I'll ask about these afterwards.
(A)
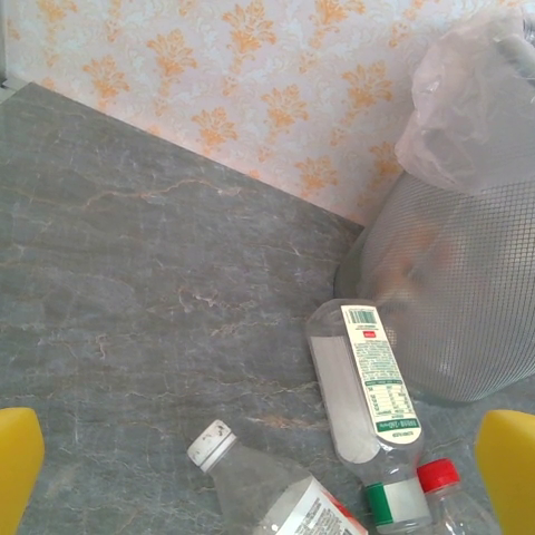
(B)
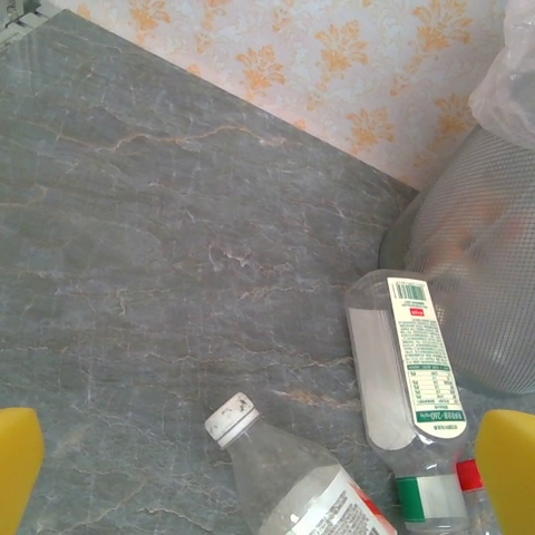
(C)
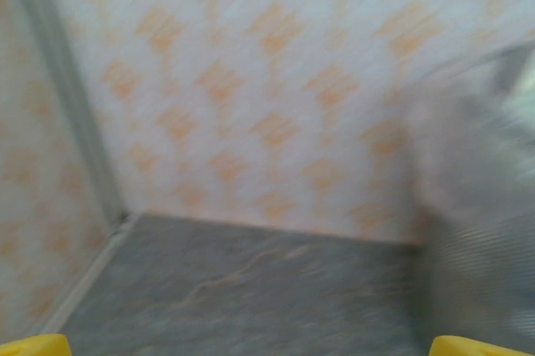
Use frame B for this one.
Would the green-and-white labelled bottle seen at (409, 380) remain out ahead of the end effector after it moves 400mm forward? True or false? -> False.
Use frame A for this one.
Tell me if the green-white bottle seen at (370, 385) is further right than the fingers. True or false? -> True.
